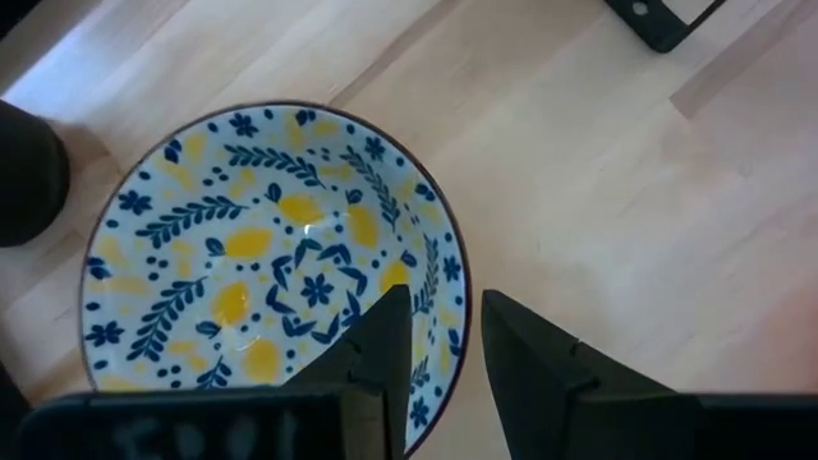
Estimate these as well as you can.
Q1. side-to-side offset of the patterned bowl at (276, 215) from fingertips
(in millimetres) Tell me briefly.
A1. 64 mm to the left.

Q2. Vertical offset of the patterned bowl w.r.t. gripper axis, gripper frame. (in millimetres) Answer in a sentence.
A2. I'd say 7 mm up.

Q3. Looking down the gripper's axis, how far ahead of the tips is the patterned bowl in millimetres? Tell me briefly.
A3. Around 58 mm to go.

